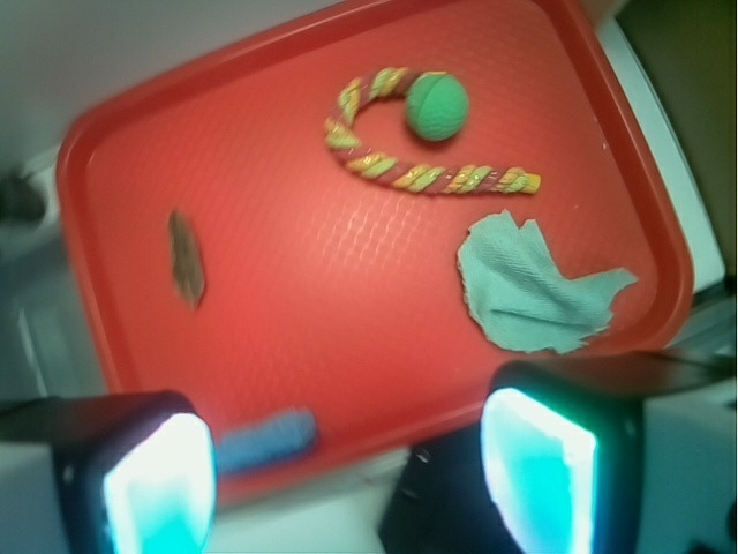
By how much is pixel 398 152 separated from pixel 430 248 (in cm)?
7.0

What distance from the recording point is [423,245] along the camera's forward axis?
26.0 centimetres

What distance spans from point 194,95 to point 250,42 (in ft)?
0.18

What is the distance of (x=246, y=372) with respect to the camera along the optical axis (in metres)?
0.26

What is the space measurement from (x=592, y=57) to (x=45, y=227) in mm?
422

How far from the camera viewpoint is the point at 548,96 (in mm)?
260

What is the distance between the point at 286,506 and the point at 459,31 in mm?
359

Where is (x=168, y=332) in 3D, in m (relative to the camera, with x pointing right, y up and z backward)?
(-0.129, -0.036, -0.267)

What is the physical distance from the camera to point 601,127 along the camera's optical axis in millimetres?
257

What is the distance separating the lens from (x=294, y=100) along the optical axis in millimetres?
268

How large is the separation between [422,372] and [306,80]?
22.1 centimetres

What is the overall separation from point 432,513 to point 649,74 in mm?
354

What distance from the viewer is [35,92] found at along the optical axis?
9.39 inches

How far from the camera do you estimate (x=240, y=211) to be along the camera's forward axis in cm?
26.7

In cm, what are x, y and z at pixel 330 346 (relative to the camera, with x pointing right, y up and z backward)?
(-1.4, -4.4, -26.1)

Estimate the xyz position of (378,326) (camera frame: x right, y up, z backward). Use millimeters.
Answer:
(19, -30, -260)

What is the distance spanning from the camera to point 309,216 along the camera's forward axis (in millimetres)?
265

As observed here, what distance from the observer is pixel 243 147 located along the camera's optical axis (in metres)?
0.27
